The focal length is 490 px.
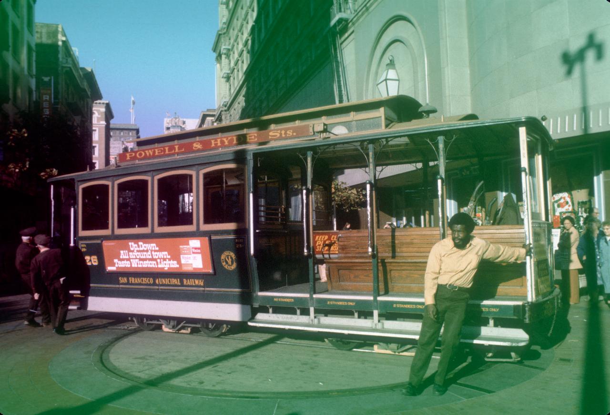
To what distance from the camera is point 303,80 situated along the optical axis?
85.2 feet

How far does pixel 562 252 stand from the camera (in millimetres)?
9812

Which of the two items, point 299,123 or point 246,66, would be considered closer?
point 299,123

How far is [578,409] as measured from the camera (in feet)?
15.4

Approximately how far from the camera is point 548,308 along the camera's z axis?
622 centimetres

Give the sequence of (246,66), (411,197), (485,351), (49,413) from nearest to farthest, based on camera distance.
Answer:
(49,413), (485,351), (411,197), (246,66)

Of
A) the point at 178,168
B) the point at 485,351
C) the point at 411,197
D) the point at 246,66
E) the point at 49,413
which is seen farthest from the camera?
the point at 246,66

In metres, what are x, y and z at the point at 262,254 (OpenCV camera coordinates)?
(-0.68, 0.76, 7.91)

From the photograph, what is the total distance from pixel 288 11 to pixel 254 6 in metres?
10.4

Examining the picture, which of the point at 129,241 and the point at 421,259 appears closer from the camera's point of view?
the point at 421,259

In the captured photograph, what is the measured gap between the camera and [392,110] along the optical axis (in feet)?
28.0

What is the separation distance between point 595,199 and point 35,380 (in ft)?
37.7

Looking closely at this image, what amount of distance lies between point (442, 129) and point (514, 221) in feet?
5.48

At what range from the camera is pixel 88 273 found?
9430mm

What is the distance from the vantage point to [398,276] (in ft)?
22.5

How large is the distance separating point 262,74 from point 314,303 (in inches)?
1194

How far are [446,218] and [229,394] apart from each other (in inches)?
130

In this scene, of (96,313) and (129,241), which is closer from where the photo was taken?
(129,241)

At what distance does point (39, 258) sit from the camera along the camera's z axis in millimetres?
8867

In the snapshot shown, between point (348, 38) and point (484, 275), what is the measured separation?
52.9ft

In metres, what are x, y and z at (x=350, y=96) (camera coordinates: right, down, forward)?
(1.84, -4.53, 20.06)

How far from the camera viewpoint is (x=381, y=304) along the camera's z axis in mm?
6543

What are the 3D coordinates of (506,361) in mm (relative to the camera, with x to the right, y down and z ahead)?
(2494, 1907, 6098)
